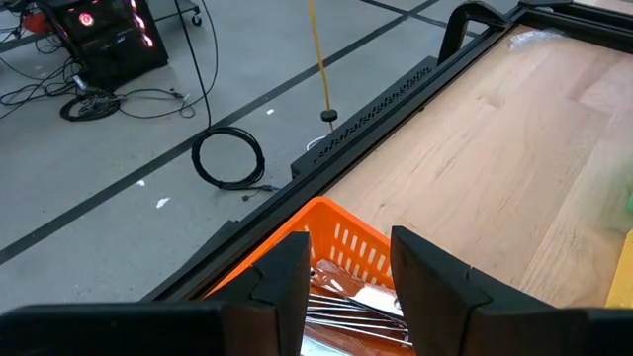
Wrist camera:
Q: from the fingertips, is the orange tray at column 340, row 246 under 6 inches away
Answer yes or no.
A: Yes
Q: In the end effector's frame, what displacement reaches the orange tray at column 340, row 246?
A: Right: 0.2 inches, down: 2.4 inches and forward: 3.8 inches
